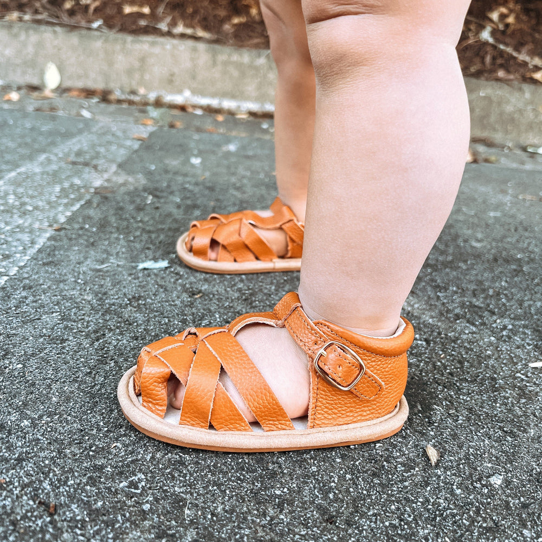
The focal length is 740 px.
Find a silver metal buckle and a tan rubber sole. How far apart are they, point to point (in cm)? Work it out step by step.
Silver metal buckle: pixel (328, 376), depth ~ 32.0 cm
Tan rubber sole: pixel (258, 435), depth ~ 32.2 cm
Offset across the image ~ 4.0 cm
Depth offset = 32.2 - 32.0 = 0.2 cm
Straight-line distance = sqrt(offset across the image**2 + depth offset**2) = sqrt(4.0**2 + 0.2**2) = 4.0 cm
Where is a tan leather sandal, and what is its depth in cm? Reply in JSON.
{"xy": [334, 387], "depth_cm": 32.5}
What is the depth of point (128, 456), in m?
0.313
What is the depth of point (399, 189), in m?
0.294
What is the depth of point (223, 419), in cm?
32.1
